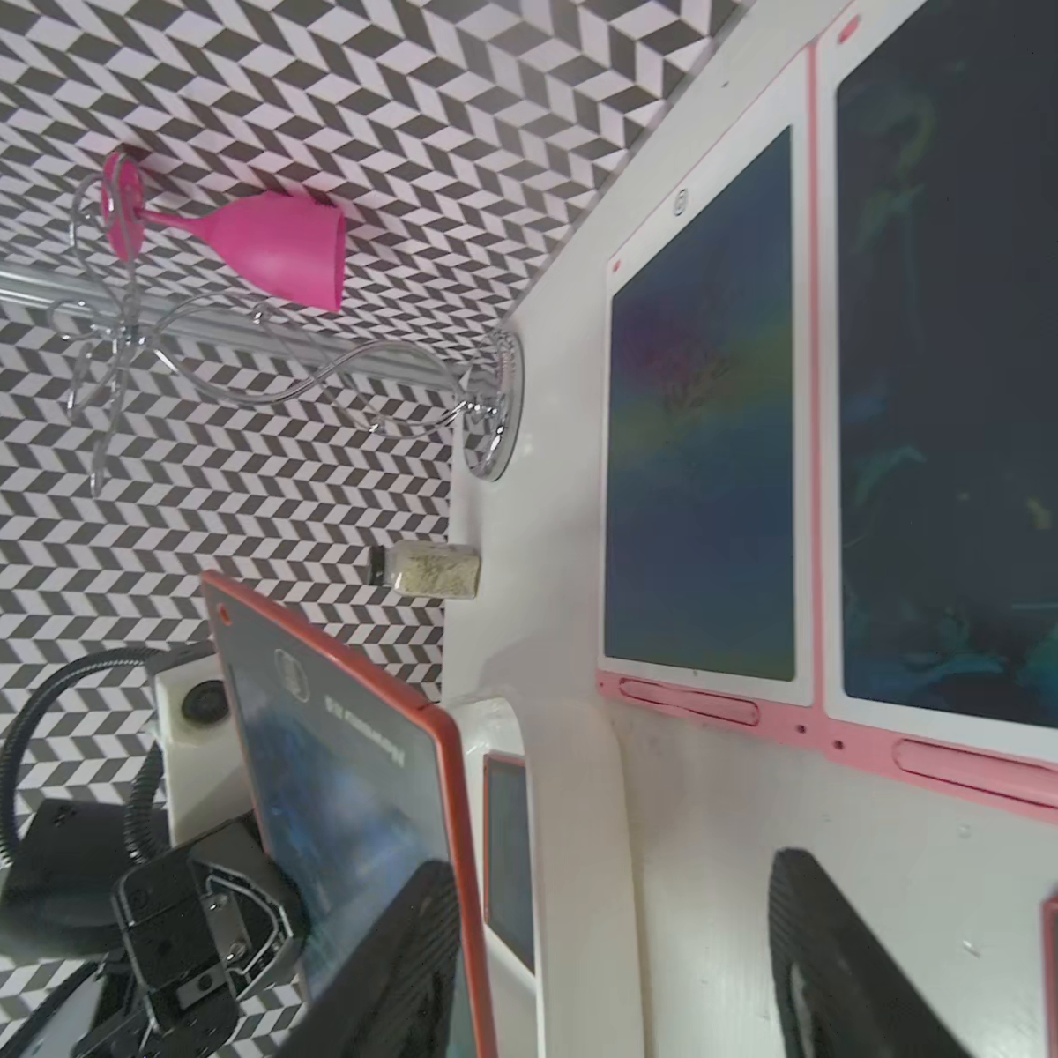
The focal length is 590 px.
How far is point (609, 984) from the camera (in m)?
0.319
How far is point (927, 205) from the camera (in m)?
0.204
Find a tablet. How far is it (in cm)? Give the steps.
Position in the image: (705, 629)
Opposite edges: (706, 154), (706, 714)
Apparent size = 714 - 154 = 560 px
Actual size ≈ 27.9 cm
Distance = focal length × actual size / apparent size = 590 × 27.9 / 560 = 29.4 cm
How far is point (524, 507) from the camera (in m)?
0.549
